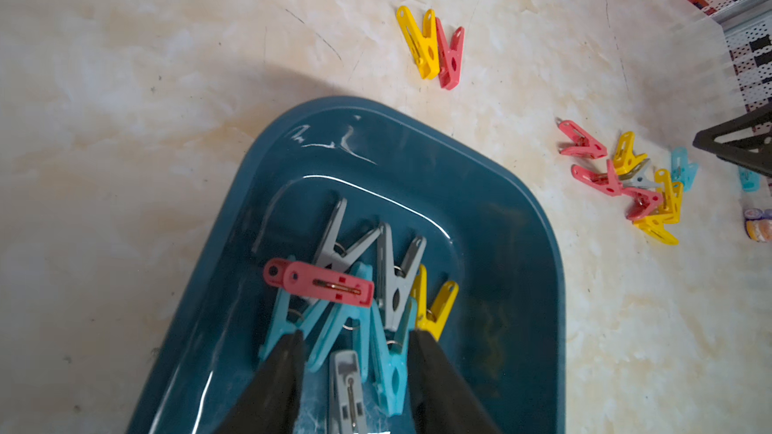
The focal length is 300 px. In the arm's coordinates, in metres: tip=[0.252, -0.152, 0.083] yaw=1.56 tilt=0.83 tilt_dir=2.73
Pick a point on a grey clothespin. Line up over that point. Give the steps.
Grey clothespin: pixel (347, 416)
Spot straight below the gripper: (306, 319)
Gap right in the image ~ 0.018 m
Gap up in the image ~ -0.040 m
Image right, in the arm's axes = (cos(yaw), sin(yaw)) = (cos(1.56), sin(1.56)) = (0.011, 1.000)
Image up, in the arm's axes = (-sin(yaw), cos(yaw)) = (-1.000, 0.011)
Move = gap right * image right + gap up * image up = 0.018 * (0.011, 1.000) + (-0.040) * (-1.000, 0.011) = (0.040, 0.018) m
Target = tip + move = (0.252, -0.152) + (0.040, 0.018) = (0.292, -0.134) m
Distance to move = sqrt(0.040**2 + 0.018**2) = 0.044 m
Lined up already (within 0.02 m)? 0.044 >= 0.02, so no
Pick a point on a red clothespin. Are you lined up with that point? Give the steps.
Red clothespin: pixel (310, 280)
Spot straight below the gripper: (306, 319)
Gap right in the image ~ -0.006 m
Gap up in the image ~ 0.018 m
Image right, in the arm's axes = (cos(yaw), sin(yaw)) = (cos(1.56), sin(1.56)) = (0.011, 1.000)
Image up, in the arm's axes = (-sin(yaw), cos(yaw)) = (-1.000, 0.011)
Move = gap right * image right + gap up * image up = -0.006 * (0.011, 1.000) + 0.018 * (-1.000, 0.011) = (-0.018, -0.006) m
Target = tip + move = (0.252, -0.152) + (-0.018, -0.006) = (0.234, -0.158) m
Distance to move = sqrt((-0.018)**2 + (-0.006)**2) = 0.019 m
Lined up (within 0.02 m)? 0.019 < 0.02, so yes
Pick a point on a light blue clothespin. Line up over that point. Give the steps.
Light blue clothespin: pixel (342, 311)
Spot straight below the gripper: (306, 319)
Gap right in the image ~ 0.018 m
Gap up in the image ~ 0.003 m
Image right, in the arm's axes = (cos(yaw), sin(yaw)) = (cos(1.56), sin(1.56)) = (0.011, 1.000)
Image up, in the arm's axes = (-sin(yaw), cos(yaw)) = (-1.000, 0.011)
Move = gap right * image right + gap up * image up = 0.018 * (0.011, 1.000) + 0.003 * (-1.000, 0.011) = (-0.003, 0.018) m
Target = tip + move = (0.252, -0.152) + (-0.003, 0.018) = (0.249, -0.134) m
Distance to move = sqrt((-0.003)**2 + 0.018**2) = 0.018 m
Lined up already (within 0.02 m)? 0.018 < 0.02, so yes
